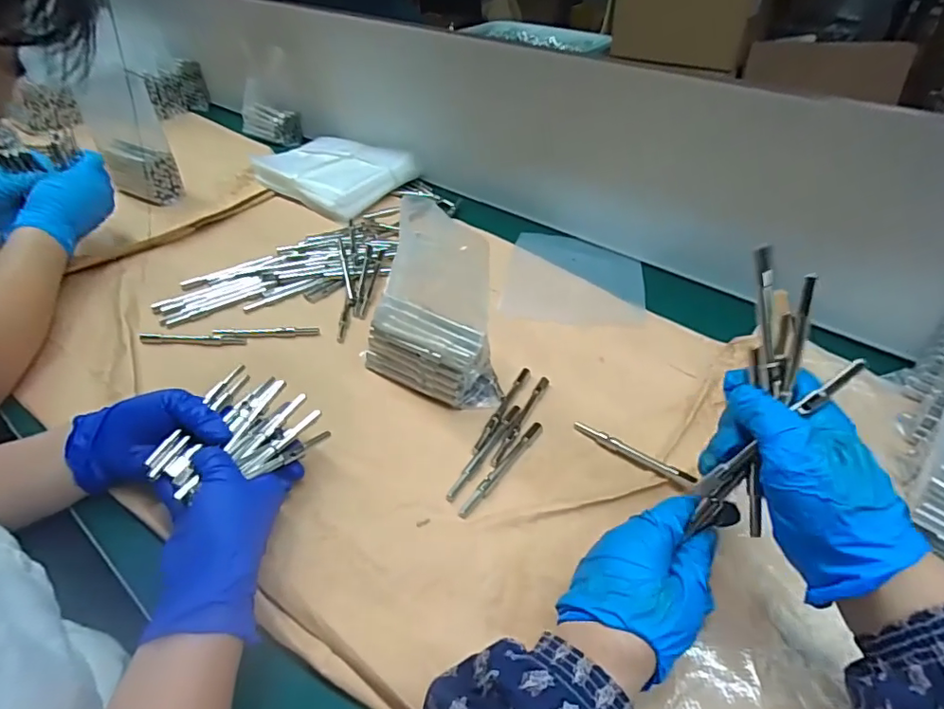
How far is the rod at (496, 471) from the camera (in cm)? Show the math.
Opposite edges: (540, 423), (459, 516)
Real span ≈ 10.4 cm
Apparent span = √((540 − 459)² + (516 − 423)²) = 123 px
Focal length ≈ 540 px
Distance = focal length × real span / apparent span = 540 × 10.4 / 123 = 45.7 cm
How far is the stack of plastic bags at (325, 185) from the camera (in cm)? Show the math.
Opposite edges: (251, 159), (397, 188)
Real span ≈ 23.8 cm
Apparent span = √((397 − 251)² + (188 − 159)²) = 149 px
Distance = focal length × real span / apparent span = 540 × 23.8 / 149 = 86.3 cm
